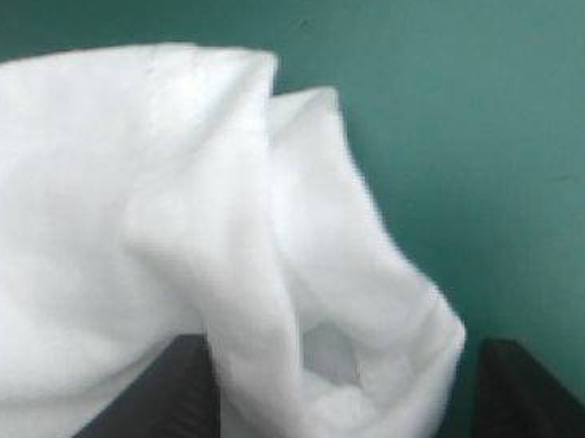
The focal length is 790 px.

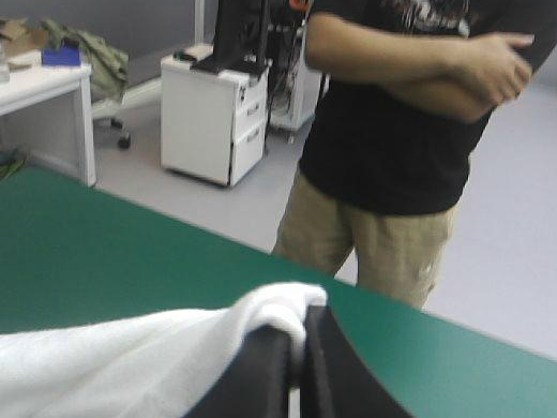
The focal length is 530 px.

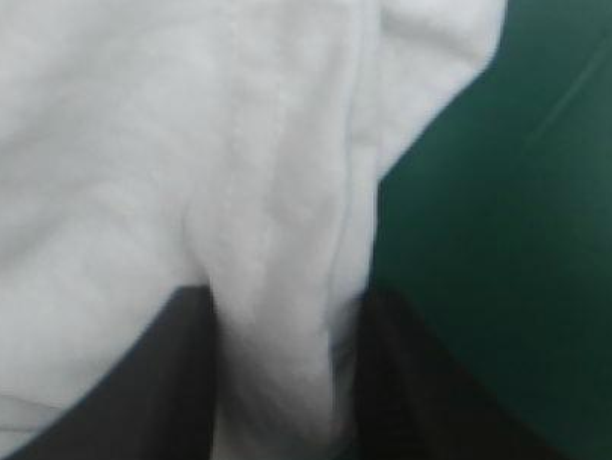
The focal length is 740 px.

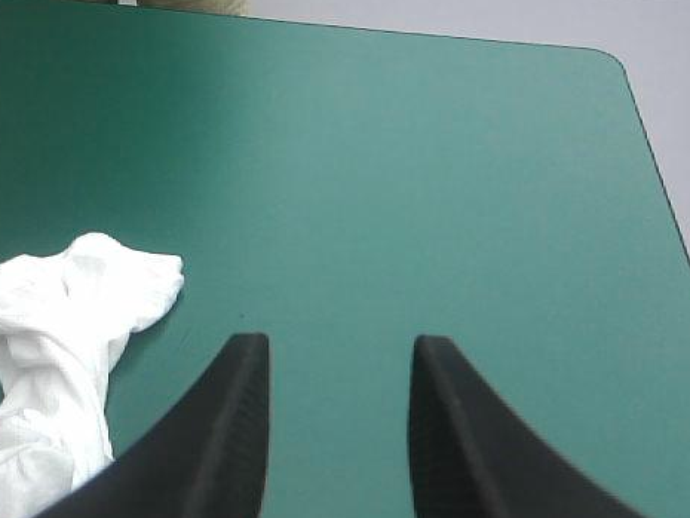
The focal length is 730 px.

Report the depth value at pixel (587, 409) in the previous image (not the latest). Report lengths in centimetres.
Approximately 11.7 cm.
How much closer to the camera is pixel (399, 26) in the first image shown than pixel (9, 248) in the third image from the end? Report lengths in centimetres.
76.9 cm.
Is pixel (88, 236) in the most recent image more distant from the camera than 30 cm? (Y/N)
Y.
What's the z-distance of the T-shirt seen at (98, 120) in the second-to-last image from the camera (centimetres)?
Approximately 12.2 cm.
